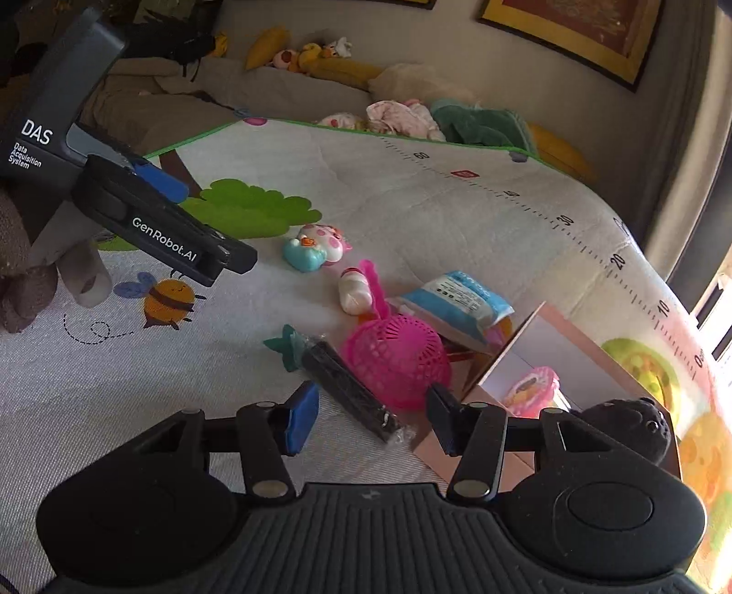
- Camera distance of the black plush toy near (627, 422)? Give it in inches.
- 7.3 inches
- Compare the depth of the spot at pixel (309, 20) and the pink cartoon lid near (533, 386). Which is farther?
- the spot at pixel (309, 20)
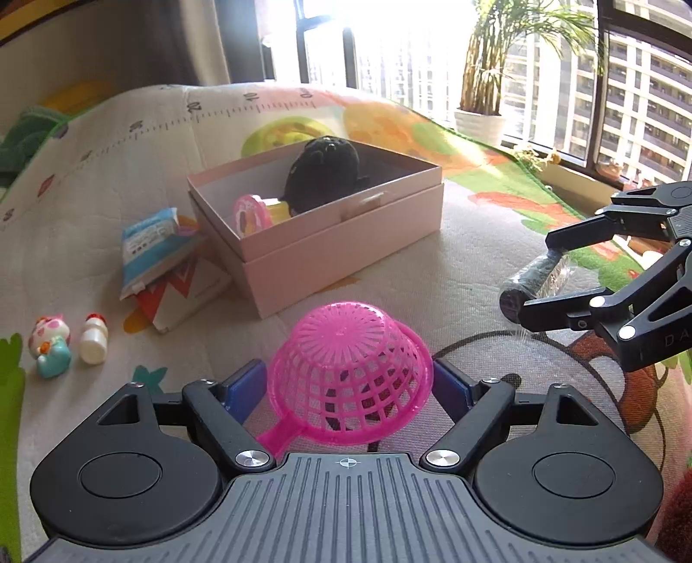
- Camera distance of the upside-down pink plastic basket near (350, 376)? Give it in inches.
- 4.9 inches
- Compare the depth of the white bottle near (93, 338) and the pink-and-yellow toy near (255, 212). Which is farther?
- the pink-and-yellow toy
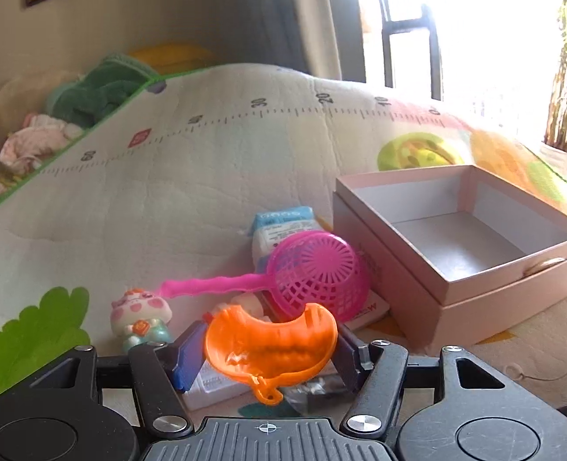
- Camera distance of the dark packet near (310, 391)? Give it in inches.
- 6.6 inches
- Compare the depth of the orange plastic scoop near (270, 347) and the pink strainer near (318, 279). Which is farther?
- the pink strainer
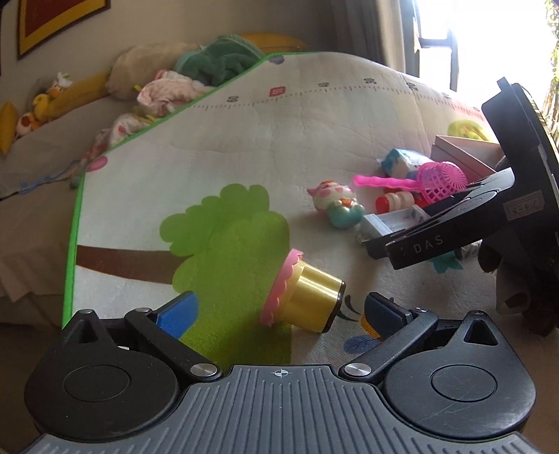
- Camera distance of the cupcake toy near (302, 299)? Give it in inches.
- 5.9 inches
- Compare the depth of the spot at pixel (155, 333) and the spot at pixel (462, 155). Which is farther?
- the spot at pixel (462, 155)
